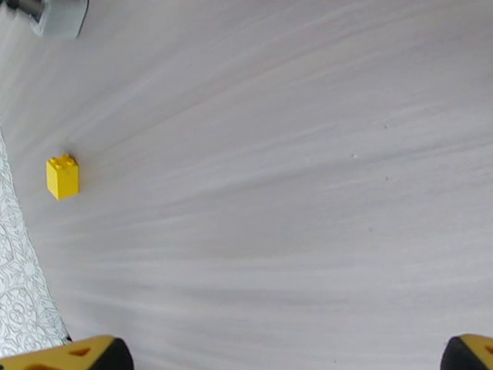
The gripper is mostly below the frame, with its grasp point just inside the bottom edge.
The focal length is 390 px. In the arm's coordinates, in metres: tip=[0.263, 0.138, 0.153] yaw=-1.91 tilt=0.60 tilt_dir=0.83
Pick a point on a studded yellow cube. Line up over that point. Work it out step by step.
Studded yellow cube: at (63, 170)
Going straight down, the gripper lands at: (435, 204)
Gap right in the image ≈ -0.386 m
Gap up in the image ≈ -0.023 m, after correcting for the viewing angle (in raw pixels, the point is above the landing spot)
Image right, in the arm's axes = (cos(yaw), sin(yaw)) = (cos(-1.91), sin(-1.91)) = (-0.333, -0.943)
Image up, in the arm's axes = (-sin(yaw), cos(yaw)) = (0.943, -0.333)
Move = gap right * image right + gap up * image up = -0.386 * (-0.333, -0.943) + (-0.023) * (0.943, -0.333) = (0.107, 0.372) m
New position = tip + move = (0.263, 0.138) + (0.107, 0.372) = (0.370, 0.510) m
Length of the move = sqrt(0.107^2 + 0.372^2) = 0.387 m
Lined up before moving (within 0.02 m)? 0.387 >= 0.02, so no
